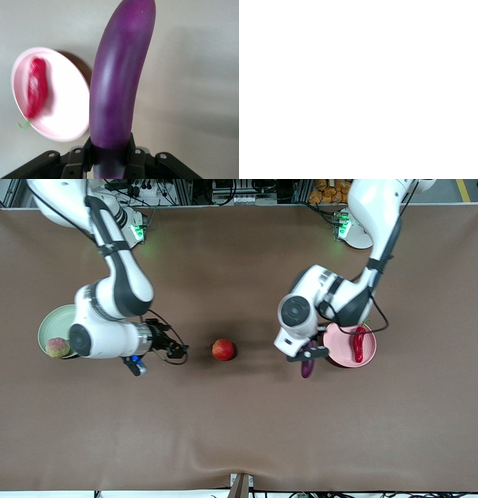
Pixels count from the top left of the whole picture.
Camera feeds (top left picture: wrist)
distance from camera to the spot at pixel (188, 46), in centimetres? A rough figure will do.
21 cm
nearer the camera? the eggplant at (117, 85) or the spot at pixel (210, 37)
the eggplant at (117, 85)
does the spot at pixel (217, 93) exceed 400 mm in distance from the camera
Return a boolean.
false
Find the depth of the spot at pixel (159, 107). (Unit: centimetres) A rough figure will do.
25 cm
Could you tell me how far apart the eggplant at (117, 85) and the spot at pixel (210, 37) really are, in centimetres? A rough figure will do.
18 cm
